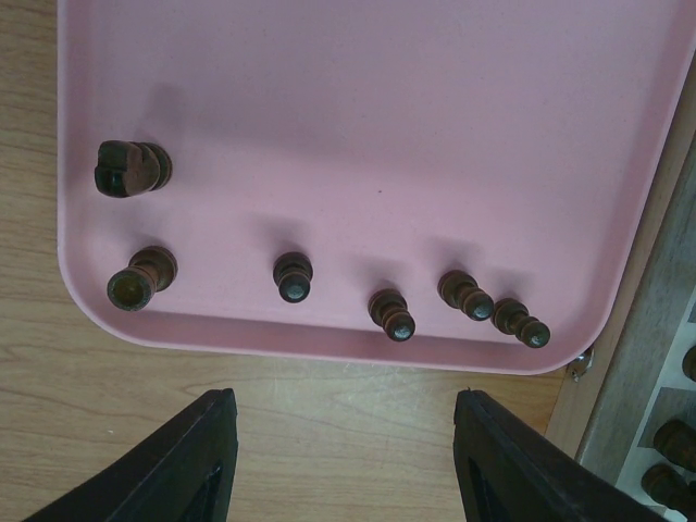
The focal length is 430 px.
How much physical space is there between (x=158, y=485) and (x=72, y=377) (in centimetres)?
14.3

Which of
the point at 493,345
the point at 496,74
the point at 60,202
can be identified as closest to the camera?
the point at 60,202

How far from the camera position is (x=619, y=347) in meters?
0.179

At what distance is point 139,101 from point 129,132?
1.1cm

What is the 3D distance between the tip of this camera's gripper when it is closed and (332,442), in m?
0.113

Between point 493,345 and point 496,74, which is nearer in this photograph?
point 496,74

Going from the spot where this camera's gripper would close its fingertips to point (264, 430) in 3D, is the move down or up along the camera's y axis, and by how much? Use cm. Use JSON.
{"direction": "down", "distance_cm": 4.1}

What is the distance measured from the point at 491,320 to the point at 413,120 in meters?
0.093

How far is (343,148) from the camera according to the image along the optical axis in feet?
0.533

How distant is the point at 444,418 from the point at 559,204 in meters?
0.110

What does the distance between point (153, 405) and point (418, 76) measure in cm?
17.1

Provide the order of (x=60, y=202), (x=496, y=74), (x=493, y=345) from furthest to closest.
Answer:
1. (x=493, y=345)
2. (x=496, y=74)
3. (x=60, y=202)

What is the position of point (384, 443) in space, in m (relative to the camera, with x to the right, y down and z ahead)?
(0.019, 0.085, 0.201)

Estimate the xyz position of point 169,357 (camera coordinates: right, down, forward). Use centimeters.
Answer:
(-7.3, 3.9, 17.6)

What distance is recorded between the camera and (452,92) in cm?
16.3

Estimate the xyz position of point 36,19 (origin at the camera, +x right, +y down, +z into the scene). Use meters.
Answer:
(-0.103, -0.081, 0.141)

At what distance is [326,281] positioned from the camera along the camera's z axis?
17.5cm

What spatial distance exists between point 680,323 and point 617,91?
0.100 meters

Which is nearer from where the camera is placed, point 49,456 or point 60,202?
point 60,202

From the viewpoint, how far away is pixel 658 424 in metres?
0.190

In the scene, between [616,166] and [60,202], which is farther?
[616,166]

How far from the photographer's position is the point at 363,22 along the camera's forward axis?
0.499ft

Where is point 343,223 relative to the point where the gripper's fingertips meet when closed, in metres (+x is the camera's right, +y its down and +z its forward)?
(-0.001, -0.050, 0.074)

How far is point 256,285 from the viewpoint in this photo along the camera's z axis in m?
0.171

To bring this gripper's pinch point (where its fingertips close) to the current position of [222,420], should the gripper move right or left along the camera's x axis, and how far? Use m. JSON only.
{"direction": "left", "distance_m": 0.025}

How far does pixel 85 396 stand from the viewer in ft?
0.574

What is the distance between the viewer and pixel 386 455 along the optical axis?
0.666ft
